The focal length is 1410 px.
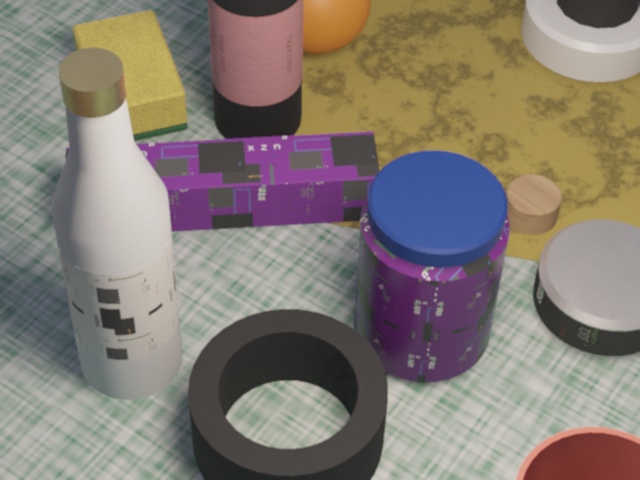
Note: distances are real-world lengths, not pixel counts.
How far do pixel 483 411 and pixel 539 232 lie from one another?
5.54 inches

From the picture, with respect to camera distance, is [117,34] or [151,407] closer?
[151,407]

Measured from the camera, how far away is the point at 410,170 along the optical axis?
0.77m

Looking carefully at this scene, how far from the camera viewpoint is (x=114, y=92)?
0.65 m

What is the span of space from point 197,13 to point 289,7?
0.19 m

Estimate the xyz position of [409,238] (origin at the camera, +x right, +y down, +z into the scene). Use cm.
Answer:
(4.7, -0.1, 73.7)

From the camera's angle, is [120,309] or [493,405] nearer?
[120,309]

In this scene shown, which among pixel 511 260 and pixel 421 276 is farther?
pixel 511 260

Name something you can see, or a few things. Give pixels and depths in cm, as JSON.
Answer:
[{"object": "cylinder", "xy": [533, 204], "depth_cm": 88.7}, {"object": "bottle", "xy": [114, 238], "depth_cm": 70.5}]

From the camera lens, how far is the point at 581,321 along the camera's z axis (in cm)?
81.6

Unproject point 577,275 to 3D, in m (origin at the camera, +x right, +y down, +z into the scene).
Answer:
(0.152, 0.021, 0.832)

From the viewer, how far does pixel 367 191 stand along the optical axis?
88.1 centimetres

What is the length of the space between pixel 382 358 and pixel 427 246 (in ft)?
0.34

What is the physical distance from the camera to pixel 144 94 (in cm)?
92.4

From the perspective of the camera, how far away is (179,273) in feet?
2.87

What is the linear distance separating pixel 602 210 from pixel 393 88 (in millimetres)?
173

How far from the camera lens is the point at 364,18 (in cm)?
97.5

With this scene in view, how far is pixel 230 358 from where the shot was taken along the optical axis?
775mm
